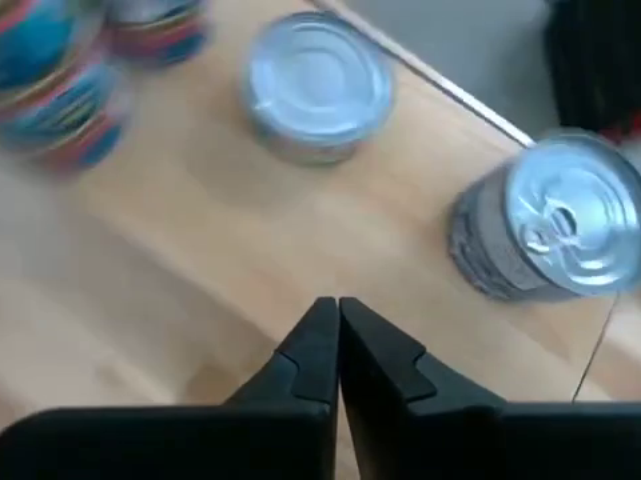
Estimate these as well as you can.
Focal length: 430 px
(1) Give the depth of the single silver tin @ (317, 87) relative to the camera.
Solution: About 25.2 centimeters
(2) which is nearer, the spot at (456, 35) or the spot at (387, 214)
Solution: The spot at (387, 214)
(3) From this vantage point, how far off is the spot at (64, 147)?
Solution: About 24.3 centimeters
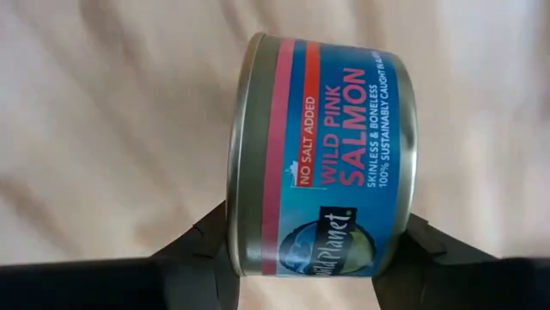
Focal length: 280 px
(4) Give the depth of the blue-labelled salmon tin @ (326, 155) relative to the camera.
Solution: About 6.8 centimeters
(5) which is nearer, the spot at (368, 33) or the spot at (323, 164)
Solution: The spot at (323, 164)
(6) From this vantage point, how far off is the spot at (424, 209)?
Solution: About 20.2 centimeters
